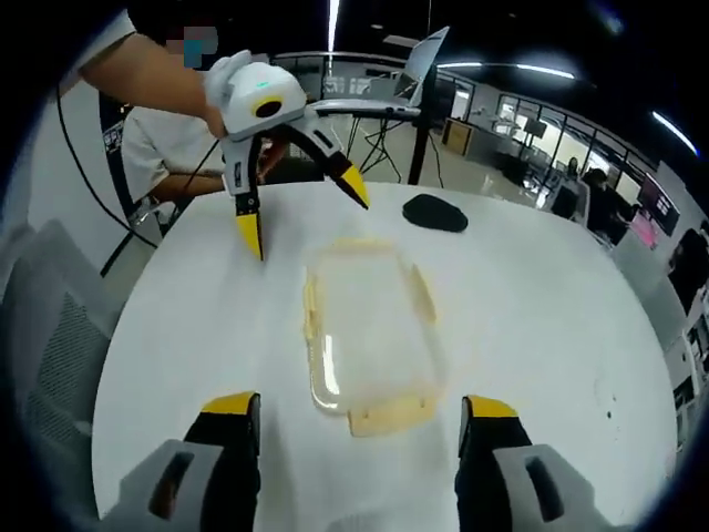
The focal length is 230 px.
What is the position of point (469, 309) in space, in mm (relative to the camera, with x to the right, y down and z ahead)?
(118, 28, 224)

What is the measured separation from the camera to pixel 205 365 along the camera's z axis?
15.8 centimetres

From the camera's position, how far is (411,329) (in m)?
0.20

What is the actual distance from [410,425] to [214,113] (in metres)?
0.34

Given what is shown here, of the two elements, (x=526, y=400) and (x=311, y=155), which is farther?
(x=311, y=155)

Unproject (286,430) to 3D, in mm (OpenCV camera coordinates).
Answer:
(-49, 104, 135)

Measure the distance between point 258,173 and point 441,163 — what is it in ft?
11.74

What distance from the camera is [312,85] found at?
139.37 inches

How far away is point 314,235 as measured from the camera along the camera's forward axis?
0.29 metres

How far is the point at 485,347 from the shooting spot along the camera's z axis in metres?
0.19

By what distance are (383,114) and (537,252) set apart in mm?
418

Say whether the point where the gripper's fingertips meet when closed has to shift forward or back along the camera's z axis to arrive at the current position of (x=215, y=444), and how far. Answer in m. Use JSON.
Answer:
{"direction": "back", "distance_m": 0.072}

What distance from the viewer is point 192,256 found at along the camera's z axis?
0.25 metres

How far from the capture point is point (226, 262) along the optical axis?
24.4 cm

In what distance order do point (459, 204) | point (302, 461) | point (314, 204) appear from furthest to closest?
point (459, 204) > point (314, 204) > point (302, 461)

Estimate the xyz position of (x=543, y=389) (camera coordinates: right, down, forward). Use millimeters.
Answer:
(187, 107, 159)

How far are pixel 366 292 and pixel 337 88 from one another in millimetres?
5450

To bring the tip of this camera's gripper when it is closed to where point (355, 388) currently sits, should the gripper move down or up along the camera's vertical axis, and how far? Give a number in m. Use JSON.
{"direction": "down", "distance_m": 0.024}

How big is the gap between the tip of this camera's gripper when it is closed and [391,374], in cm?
5.1

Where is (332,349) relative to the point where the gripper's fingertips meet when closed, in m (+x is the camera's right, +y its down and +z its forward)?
(-0.030, -0.001, 0.056)

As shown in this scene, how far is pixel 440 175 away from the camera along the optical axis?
261.4cm

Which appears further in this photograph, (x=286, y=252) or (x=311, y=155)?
(x=286, y=252)

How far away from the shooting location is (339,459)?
12.5 centimetres

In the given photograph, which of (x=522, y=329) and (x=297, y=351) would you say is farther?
(x=522, y=329)

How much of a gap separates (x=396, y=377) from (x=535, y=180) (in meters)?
5.00

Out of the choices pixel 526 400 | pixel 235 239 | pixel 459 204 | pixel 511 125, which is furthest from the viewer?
pixel 511 125

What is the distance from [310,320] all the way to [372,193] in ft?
0.91
